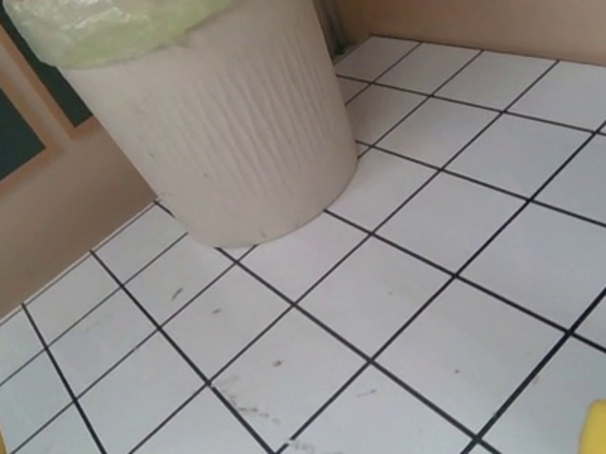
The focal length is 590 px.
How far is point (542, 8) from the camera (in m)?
0.620
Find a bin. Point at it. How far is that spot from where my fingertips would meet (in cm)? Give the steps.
Where the fingertips would meet: at (290, 436), depth ≈ 9.3 cm
Bin: at (209, 83), depth ≈ 48.2 cm
Ahead = object depth - fingertip depth = 48.2 - 9.3 = 38.9 cm
Right of the fingertips ≈ -5.7 cm
Down from the fingertips ≈ -14.4 cm
Straight-line distance = √(ahead² + right² + down²) = √(38.9² + (-5.7)² + (-14.4)²) = 41.9 cm
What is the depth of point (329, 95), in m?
0.578
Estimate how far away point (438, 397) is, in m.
0.407
